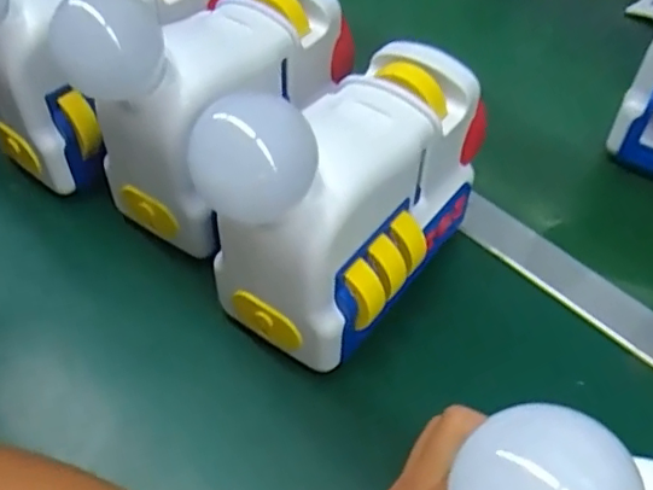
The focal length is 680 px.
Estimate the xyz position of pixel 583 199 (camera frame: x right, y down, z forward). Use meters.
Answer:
(0.249, -0.044, 0.652)

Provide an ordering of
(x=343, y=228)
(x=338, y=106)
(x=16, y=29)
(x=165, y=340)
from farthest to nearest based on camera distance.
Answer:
1. (x=165, y=340)
2. (x=16, y=29)
3. (x=338, y=106)
4. (x=343, y=228)

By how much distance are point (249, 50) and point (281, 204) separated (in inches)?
6.46

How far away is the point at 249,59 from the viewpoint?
17.63 inches

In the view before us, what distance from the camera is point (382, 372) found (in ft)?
1.801

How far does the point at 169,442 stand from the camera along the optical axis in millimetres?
605

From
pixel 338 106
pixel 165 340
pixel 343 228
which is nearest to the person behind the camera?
pixel 343 228

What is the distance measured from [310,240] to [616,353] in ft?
0.835

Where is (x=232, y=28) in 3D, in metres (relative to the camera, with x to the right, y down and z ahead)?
(-0.065, -0.150, 0.467)

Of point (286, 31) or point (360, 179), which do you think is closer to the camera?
point (360, 179)

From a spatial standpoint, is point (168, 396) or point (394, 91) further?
point (168, 396)

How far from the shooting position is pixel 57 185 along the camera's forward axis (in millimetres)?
523

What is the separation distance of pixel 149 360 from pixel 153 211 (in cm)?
18.2

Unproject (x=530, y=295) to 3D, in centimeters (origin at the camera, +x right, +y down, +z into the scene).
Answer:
(15.3, 3.8, 50.6)

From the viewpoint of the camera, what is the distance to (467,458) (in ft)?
0.724

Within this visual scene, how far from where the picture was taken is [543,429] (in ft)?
0.705

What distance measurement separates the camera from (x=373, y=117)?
1.313 feet

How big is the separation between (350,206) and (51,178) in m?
0.275

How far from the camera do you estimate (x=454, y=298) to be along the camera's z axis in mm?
535

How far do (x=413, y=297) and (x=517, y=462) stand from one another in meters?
0.345

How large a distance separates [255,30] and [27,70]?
0.517 feet

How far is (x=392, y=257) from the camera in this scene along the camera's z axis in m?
0.413

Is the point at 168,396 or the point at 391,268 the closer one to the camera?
the point at 391,268
